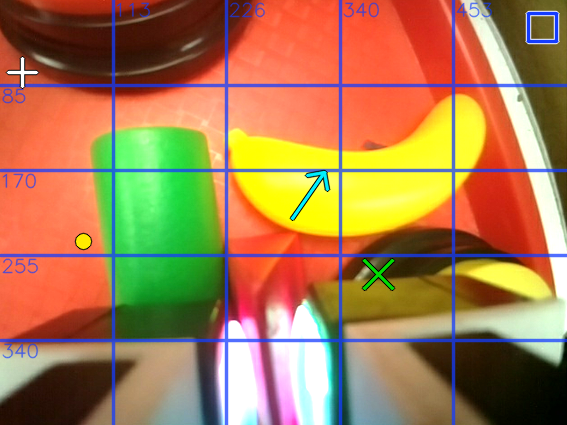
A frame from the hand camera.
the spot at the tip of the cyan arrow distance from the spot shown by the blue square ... 0.14 metres
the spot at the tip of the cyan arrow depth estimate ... 0.09 metres
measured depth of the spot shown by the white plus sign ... 0.08 metres
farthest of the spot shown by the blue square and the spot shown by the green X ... the spot shown by the blue square
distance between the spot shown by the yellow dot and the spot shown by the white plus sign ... 0.06 metres
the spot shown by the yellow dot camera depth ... 0.08 metres
